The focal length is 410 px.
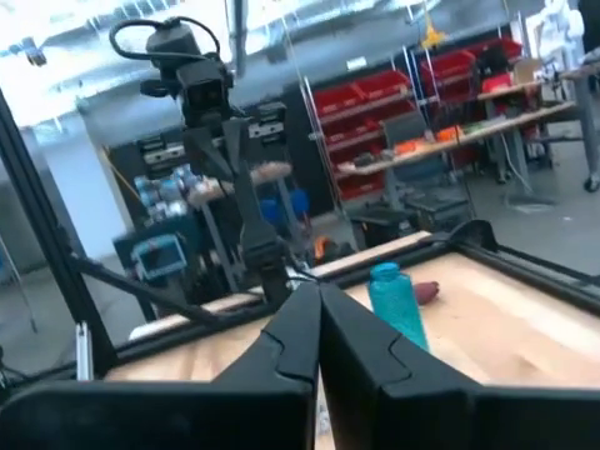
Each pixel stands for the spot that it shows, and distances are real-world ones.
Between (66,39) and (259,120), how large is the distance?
4885 millimetres

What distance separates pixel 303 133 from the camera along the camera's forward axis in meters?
4.719

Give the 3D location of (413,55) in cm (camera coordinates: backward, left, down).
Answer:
(-478.5, -132.1, -199.0)

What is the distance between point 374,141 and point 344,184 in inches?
23.03

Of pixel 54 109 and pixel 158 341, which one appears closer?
pixel 158 341

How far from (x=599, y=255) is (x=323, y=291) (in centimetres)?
280.0

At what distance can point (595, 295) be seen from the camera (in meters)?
0.505

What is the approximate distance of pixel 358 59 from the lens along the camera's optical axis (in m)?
4.852

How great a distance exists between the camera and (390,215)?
99.95 inches

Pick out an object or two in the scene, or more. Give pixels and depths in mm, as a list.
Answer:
- teal vase (398, 306): 478 mm

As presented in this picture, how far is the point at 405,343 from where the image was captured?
7.2 cm

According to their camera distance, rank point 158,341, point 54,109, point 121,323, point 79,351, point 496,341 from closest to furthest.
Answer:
point 496,341
point 79,351
point 158,341
point 121,323
point 54,109

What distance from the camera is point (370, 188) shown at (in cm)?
466.9

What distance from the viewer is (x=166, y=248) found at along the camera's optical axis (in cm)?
272.7

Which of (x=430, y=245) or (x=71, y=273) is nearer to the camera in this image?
(x=71, y=273)

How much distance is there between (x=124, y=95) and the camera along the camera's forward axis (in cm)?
457.4

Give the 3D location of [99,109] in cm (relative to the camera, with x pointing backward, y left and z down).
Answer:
(-456.8, 234.0, -134.6)

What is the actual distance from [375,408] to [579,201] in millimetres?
3781
